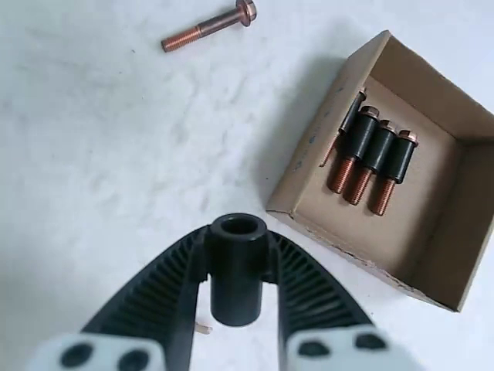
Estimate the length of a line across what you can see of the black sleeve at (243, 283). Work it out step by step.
Physical size: about 4.2 cm
Opposite edges: (237, 213), (247, 324)
Apparent size = sqrt((247 - 237)^2 + (324 - 213)^2) = 111 px
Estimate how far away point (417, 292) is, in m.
0.26
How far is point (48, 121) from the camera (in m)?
0.23
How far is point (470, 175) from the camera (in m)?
0.30
